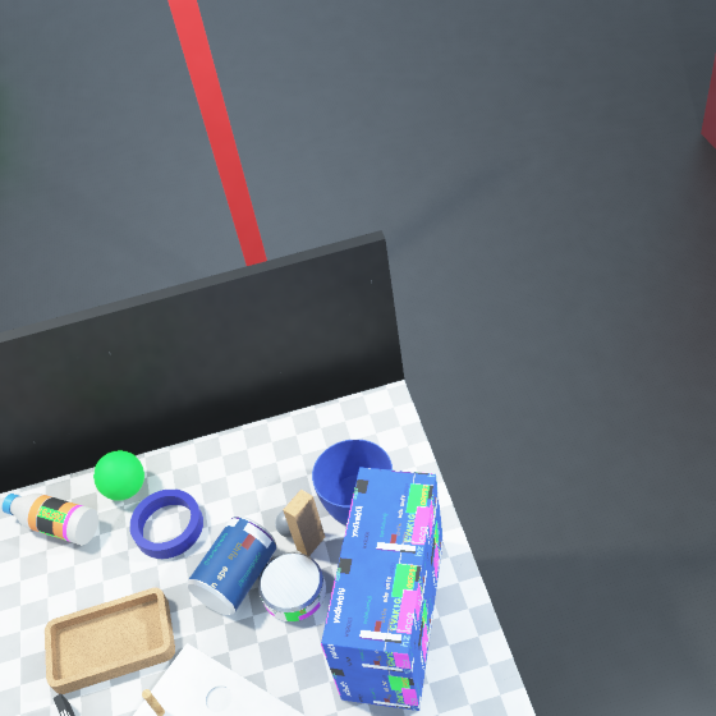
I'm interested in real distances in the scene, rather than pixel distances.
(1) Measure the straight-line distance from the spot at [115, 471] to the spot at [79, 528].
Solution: 4 inches
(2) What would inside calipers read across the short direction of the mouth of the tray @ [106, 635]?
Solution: 3 inches
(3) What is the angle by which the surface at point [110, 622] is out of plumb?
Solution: 89°
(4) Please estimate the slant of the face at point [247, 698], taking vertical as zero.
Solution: 90°
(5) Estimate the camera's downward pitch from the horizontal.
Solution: 48°
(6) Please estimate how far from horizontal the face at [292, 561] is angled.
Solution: 1°
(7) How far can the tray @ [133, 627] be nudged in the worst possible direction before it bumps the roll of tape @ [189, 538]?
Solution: 2 inches
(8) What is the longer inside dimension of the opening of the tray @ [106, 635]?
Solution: 6 inches
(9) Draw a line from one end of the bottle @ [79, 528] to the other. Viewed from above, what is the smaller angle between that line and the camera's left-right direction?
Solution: 21°
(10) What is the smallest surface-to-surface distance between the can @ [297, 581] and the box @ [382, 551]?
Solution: 2 inches
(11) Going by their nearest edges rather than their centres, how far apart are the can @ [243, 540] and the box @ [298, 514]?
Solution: 1 inch
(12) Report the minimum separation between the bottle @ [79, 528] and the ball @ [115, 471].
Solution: 1 inch
